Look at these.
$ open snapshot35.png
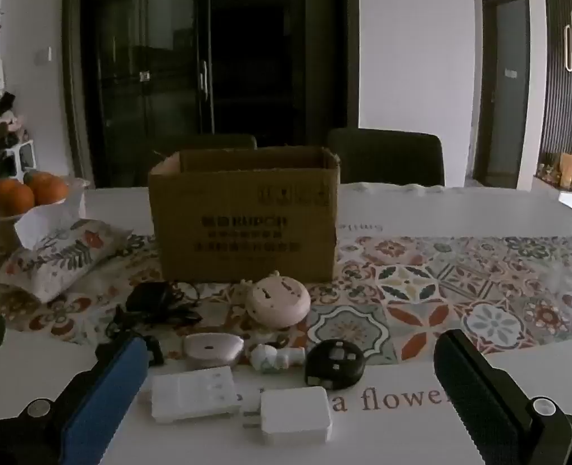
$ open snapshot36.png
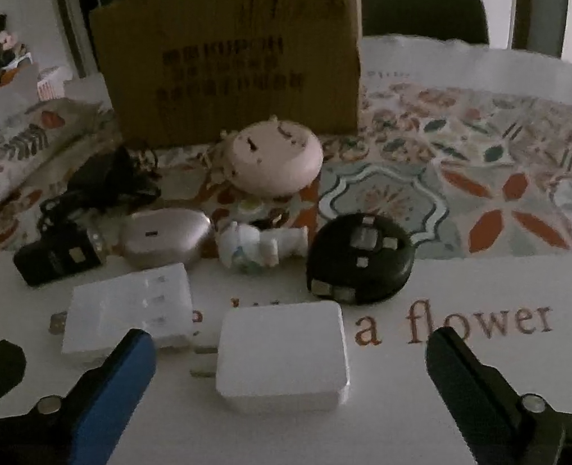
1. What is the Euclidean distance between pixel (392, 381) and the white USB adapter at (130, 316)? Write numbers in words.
thirteen centimetres
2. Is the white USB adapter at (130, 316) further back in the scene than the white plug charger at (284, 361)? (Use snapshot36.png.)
yep
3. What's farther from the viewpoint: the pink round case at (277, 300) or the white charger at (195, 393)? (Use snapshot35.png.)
the pink round case
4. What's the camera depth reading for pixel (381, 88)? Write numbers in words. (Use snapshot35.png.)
one hundred forty-seven centimetres
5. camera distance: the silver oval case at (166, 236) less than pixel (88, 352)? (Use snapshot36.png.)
nope
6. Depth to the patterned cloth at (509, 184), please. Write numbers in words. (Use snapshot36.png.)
twenty-three centimetres
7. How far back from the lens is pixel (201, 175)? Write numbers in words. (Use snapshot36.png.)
twenty-eight centimetres
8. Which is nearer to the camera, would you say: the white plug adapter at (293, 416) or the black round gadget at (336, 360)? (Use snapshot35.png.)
the white plug adapter
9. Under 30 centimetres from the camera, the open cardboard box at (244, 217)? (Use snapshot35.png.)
nope
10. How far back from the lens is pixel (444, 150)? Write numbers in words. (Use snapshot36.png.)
twenty-seven centimetres
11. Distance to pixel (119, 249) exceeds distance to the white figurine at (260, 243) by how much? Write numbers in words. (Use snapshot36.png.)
four centimetres
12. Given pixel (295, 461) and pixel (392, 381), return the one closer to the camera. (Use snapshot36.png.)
pixel (295, 461)
